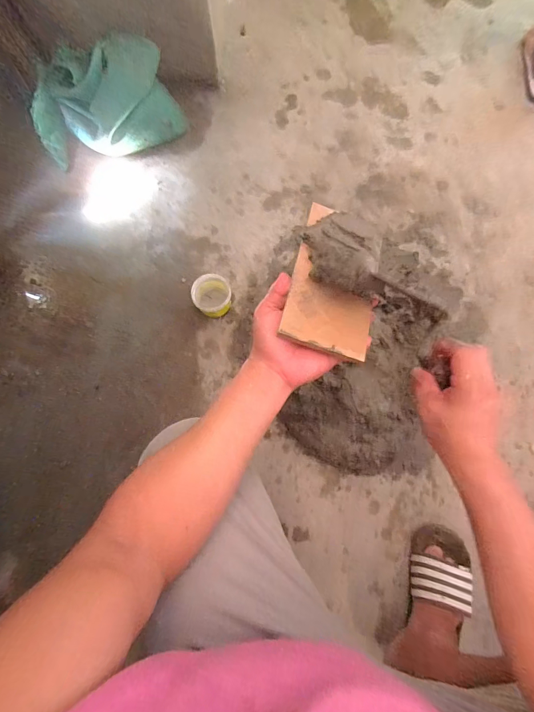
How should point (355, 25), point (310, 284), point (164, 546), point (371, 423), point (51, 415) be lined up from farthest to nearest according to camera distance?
1. point (355, 25)
2. point (51, 415)
3. point (371, 423)
4. point (310, 284)
5. point (164, 546)

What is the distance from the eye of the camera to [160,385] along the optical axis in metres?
0.763

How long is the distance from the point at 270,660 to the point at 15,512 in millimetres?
673

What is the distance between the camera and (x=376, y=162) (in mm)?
858

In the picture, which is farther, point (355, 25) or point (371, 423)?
point (355, 25)

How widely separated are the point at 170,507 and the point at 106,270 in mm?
658

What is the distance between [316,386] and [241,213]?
1.496ft

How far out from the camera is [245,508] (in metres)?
0.411

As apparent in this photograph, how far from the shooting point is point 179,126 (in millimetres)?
872

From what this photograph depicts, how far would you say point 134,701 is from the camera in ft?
0.652

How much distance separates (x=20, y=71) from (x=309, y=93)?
68.5 centimetres

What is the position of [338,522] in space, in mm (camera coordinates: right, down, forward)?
(140, 327, 684)

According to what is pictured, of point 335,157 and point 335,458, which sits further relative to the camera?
point 335,157

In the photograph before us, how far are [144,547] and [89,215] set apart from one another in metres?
0.812

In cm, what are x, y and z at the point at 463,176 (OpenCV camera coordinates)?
(47.6, -43.6, 84.5)

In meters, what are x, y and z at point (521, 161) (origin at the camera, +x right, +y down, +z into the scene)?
(0.623, -0.475, 0.854)

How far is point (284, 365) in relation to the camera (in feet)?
1.263

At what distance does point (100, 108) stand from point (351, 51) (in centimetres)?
68.6

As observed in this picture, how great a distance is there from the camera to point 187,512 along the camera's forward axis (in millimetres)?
325

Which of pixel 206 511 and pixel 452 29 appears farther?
pixel 452 29

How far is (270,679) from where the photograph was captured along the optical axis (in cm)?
25.2

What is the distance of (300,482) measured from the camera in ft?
2.297

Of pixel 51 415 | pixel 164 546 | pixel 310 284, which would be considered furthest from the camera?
pixel 51 415
